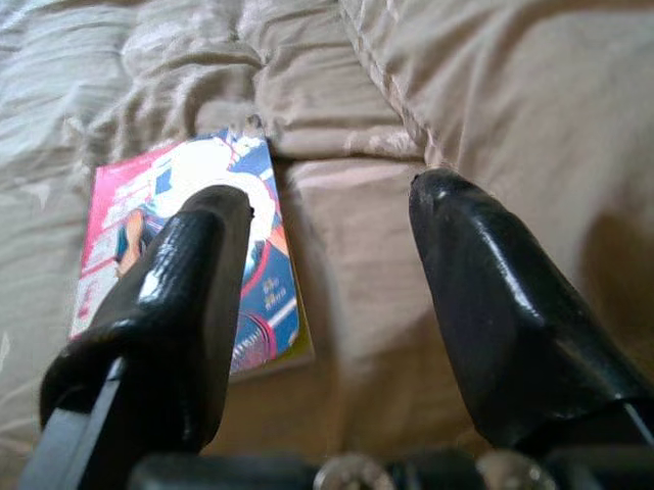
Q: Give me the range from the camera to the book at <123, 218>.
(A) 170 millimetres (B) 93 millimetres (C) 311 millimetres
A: C
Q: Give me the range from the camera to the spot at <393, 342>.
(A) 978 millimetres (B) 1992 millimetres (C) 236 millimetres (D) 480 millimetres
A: C
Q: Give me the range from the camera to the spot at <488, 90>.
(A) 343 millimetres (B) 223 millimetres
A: B
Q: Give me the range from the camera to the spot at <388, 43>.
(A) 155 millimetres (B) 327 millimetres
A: B
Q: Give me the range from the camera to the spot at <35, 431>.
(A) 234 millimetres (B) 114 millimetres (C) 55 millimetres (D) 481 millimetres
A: A
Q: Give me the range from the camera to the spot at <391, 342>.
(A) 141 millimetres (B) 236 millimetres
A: B
